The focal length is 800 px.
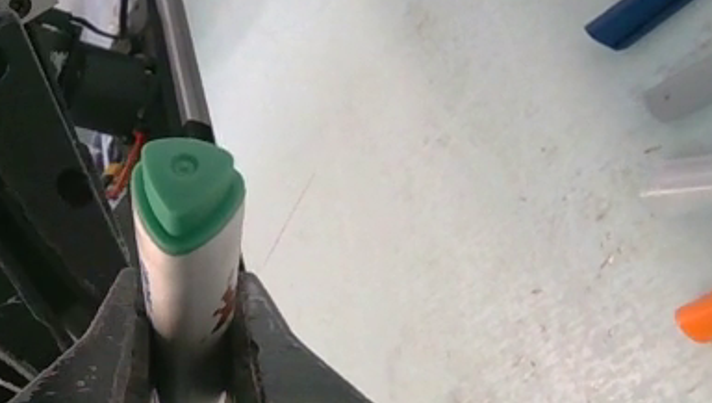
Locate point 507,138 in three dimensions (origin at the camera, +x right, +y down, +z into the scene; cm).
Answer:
(5.7, -2.5, 33.1)

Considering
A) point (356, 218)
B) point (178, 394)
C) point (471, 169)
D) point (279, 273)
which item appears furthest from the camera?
point (279, 273)

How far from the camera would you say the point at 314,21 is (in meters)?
0.452

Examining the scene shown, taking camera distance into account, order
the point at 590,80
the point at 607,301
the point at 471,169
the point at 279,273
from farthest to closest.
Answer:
the point at 279,273 → the point at 471,169 → the point at 590,80 → the point at 607,301

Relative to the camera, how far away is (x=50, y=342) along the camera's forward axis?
0.539 feet

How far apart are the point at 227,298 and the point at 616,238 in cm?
20.5

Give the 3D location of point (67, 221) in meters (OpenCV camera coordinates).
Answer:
(-0.063, 0.005, 0.168)

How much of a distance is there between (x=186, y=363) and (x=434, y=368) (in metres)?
0.232

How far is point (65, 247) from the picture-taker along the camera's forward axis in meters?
0.167

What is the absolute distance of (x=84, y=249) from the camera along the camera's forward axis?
17.0 centimetres

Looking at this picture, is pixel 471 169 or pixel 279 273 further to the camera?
pixel 279 273

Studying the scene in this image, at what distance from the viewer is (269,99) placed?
471mm

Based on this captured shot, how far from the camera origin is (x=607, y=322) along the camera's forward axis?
28.4 centimetres

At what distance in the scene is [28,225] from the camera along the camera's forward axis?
6.54 inches

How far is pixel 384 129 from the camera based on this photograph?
1.271ft

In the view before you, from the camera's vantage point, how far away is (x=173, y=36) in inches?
22.45

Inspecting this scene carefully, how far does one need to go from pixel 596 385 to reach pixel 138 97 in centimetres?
38.6

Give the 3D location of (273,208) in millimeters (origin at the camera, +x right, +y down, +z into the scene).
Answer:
(-47, 4, 445)

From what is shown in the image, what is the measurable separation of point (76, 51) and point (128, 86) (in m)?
0.045

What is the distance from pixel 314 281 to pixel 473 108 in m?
0.120

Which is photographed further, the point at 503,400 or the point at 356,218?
the point at 356,218

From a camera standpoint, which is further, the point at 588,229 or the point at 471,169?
the point at 471,169

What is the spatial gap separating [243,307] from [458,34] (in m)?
0.269
